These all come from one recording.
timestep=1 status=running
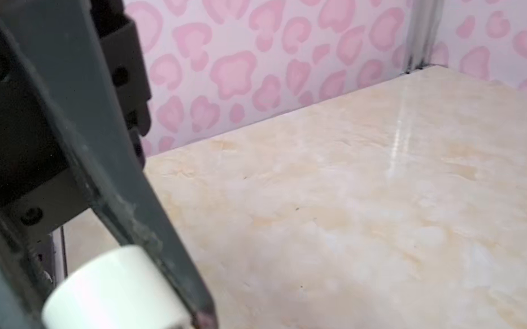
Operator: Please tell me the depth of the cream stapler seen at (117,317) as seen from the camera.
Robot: 0.052 m
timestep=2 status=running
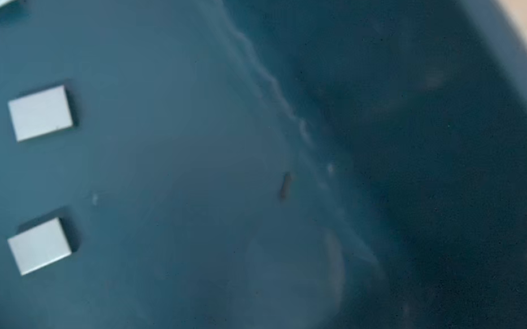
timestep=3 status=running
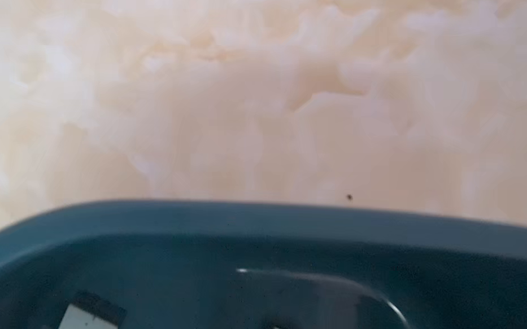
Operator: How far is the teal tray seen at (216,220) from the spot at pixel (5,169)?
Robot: 0.091 m
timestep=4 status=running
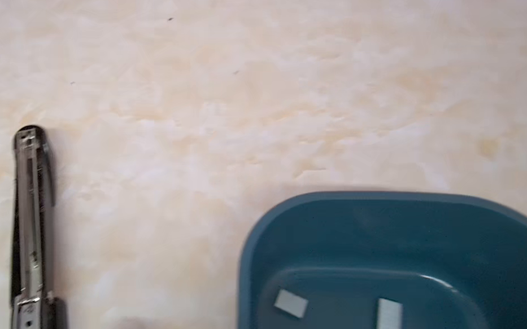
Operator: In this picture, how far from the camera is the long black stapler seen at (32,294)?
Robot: 0.203 m
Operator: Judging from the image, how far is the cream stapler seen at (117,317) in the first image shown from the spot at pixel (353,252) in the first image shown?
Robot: 0.386 m
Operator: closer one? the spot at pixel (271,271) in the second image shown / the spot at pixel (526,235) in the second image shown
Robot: The spot at pixel (526,235) in the second image shown
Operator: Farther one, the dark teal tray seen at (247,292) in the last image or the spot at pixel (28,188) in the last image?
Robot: The spot at pixel (28,188) in the last image
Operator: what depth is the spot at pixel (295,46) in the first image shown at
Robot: 0.762 m
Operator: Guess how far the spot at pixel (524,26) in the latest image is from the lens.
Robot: 0.450 m
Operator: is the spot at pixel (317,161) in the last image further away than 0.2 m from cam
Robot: Yep
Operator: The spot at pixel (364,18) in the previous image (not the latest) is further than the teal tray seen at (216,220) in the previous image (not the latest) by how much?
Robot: 0.087 m
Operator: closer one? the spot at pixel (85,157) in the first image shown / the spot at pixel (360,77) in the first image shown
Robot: The spot at pixel (85,157) in the first image shown
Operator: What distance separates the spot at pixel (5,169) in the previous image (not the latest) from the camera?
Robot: 0.112 m
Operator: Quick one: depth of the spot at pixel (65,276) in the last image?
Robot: 0.238 m
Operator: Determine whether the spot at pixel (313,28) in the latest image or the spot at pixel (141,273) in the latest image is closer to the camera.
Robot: The spot at pixel (141,273) in the latest image
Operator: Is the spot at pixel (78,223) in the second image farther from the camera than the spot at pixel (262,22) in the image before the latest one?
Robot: Nope
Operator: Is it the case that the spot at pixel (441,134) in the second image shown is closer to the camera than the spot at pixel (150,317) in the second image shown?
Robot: Yep
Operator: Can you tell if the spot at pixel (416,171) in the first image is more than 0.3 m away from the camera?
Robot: Yep
